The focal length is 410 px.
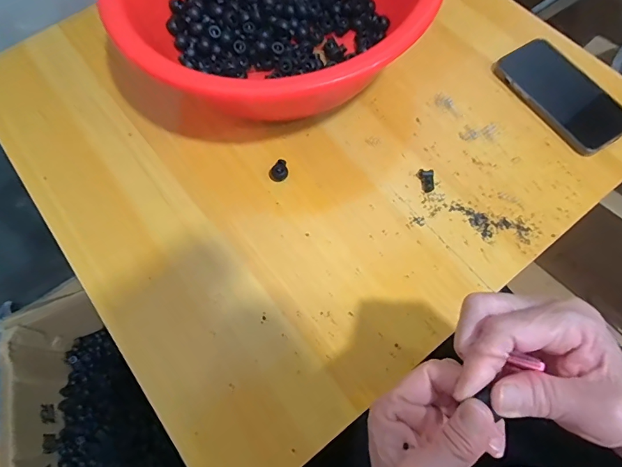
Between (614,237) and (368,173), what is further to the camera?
(614,237)

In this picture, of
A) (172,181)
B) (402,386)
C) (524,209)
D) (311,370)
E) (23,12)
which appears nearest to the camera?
(402,386)

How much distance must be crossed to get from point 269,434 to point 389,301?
153mm

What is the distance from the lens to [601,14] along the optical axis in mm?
901

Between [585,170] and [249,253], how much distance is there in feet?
1.154

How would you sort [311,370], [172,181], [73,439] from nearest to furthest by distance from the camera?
[311,370]
[172,181]
[73,439]

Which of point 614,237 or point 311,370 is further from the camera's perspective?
point 614,237

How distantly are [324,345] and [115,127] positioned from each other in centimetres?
34.0

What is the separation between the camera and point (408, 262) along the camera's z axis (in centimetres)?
38.7

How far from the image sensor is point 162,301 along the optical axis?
388 mm

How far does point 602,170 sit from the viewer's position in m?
0.408

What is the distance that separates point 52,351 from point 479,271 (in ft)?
2.559

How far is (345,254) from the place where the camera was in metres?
0.396

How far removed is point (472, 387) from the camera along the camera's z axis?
0.670ft

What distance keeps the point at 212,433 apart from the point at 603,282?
0.729 m

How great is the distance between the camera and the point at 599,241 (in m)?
0.666

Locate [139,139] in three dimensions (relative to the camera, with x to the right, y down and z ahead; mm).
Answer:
(-190, -104, 463)

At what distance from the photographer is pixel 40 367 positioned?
29.20 inches

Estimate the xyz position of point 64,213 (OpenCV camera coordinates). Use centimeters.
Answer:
(-25.2, -2.0, 42.9)

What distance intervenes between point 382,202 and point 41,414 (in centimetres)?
69.3

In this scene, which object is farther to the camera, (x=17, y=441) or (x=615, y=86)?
(x=17, y=441)

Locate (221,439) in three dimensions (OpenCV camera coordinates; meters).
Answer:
(-0.073, 0.170, 0.337)

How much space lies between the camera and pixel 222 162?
0.445 m
